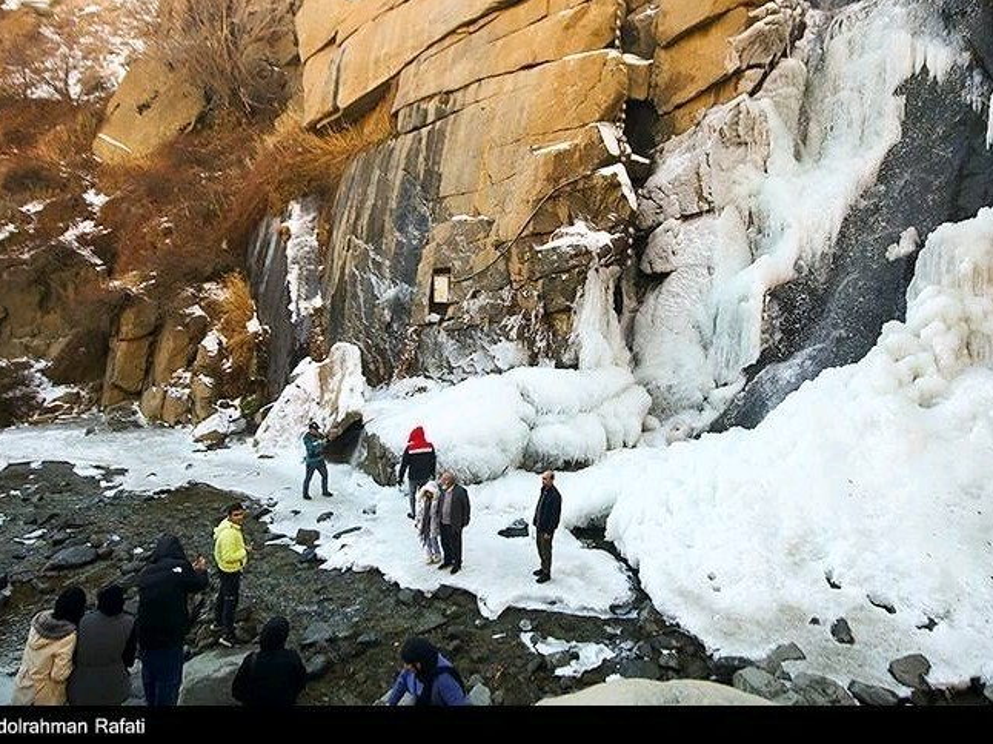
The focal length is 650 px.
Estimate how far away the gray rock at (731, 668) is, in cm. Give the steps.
Endpoints: (710, 664), (753, 664)
Physical size ≈ 40.7 cm
Size in the image = 753 - 710 = 43 px
Depth = focal length * physical size / size in the image = 650 * 40.7 / 43 = 615.2 cm
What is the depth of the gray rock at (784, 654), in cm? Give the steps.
Endpoints: (767, 658), (804, 653)
Physical size ≈ 36.2 cm
Size in the image = sqrt((804 - 767)^2 + (658 - 653)^2) = 37 px
Depth = focal length * physical size / size in the image = 650 * 36.2 / 37 = 635.9 cm
